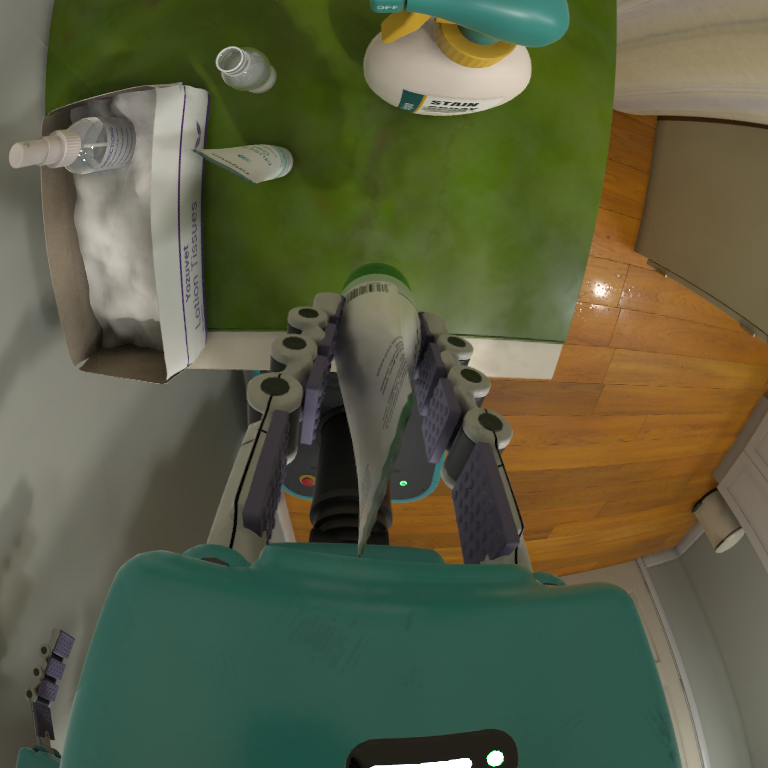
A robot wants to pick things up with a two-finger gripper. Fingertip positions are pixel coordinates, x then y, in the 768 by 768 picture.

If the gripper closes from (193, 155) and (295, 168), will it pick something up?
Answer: Yes

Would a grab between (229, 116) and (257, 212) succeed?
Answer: Yes

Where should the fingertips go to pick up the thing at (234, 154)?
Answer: [[228, 182], [258, 140]]

